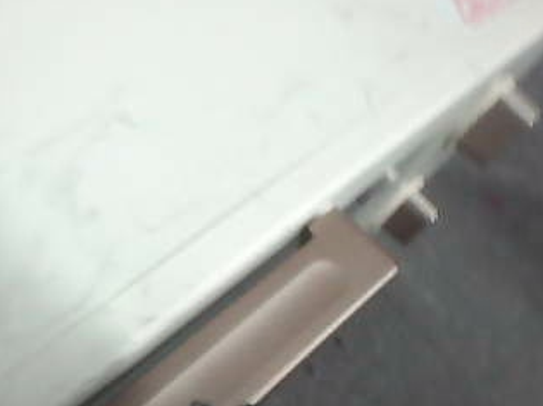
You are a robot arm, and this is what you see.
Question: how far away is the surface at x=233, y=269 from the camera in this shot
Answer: ~0.192 m.

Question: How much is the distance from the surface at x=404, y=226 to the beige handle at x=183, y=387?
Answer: ~0.216 m.

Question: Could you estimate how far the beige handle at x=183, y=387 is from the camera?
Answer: ~0.183 m.

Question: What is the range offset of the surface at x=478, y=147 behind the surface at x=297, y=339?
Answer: ~0.125 m.

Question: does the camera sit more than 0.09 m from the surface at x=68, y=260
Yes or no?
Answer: Yes.

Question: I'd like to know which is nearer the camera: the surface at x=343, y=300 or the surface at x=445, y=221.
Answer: The surface at x=343, y=300.

